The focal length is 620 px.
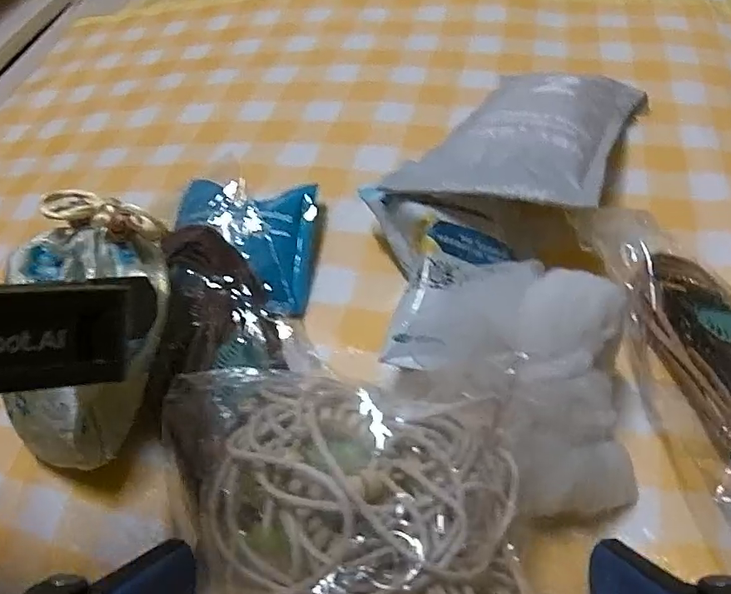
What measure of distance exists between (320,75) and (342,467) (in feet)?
0.93

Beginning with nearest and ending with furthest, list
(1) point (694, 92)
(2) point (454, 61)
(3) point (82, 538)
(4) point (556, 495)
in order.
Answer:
(4) point (556, 495) → (3) point (82, 538) → (1) point (694, 92) → (2) point (454, 61)

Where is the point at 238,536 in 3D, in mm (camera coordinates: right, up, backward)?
(-29, -53, -132)

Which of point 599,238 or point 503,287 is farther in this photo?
point 599,238

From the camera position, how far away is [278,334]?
23.0 cm

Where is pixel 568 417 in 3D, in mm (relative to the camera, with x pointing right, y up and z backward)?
(56, -32, -162)

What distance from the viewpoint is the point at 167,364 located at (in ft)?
0.69

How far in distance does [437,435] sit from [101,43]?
46.6cm

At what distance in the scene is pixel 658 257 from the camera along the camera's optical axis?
0.22 meters

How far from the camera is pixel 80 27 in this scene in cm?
48.5

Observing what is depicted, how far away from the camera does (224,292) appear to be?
0.761 feet

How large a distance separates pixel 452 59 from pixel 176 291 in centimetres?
22.0

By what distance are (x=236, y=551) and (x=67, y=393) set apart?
3.58 inches

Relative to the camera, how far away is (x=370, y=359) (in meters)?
0.22

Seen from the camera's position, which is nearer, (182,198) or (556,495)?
(556,495)

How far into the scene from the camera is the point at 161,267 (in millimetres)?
209

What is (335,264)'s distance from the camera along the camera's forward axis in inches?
10.14
